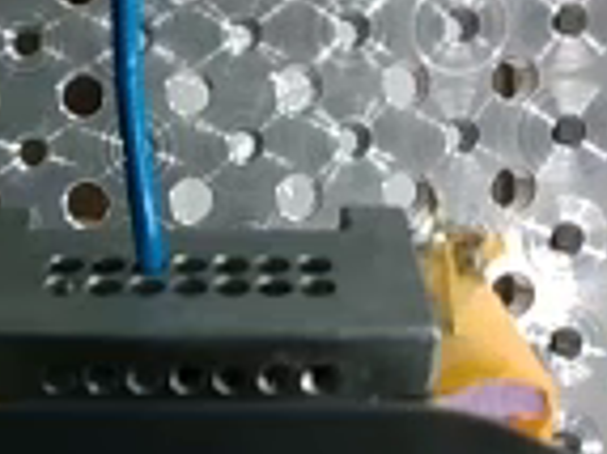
Looking at this photo, what's the depth of the connector at column 188, row 328? 4.1 in
How much extra depth does the surface at column 95, row 188 have over the surface at column 227, row 345? 5.2 in
Let me know the depth of the surface at column 396, row 282. 4.4 in
quick q: the surface at column 14, row 439 farther from cam than the surface at column 184, row 197? No
How far do you reckon the surface at column 95, row 188 is from the connector at column 188, row 328? 5.4 in
Find the depth of the surface at column 570, row 201. 9.8 in
is the surface at column 19, row 129 closer than 5 in to the camera No
